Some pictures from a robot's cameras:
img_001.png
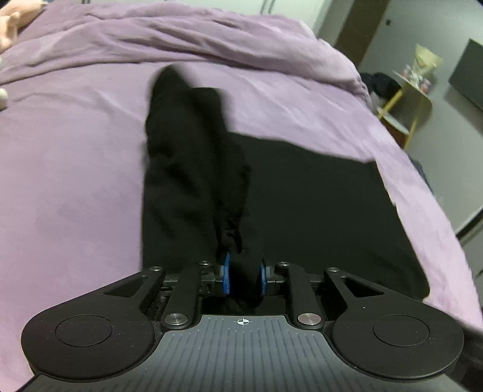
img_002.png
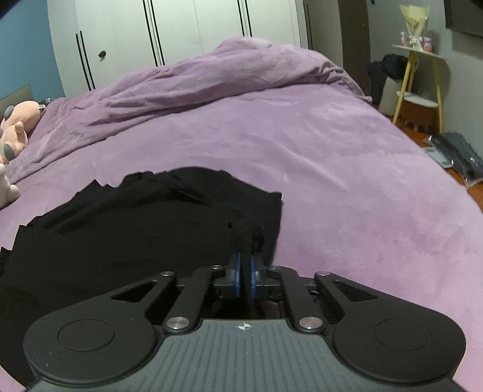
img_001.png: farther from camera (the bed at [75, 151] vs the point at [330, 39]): The point at [330, 39].
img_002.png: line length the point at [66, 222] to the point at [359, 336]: 36 cm.
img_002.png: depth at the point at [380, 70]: 149 cm.
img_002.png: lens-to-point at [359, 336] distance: 5 cm.
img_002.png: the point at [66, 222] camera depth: 26 cm.
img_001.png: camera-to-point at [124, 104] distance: 32 cm.
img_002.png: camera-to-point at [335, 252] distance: 17 cm.
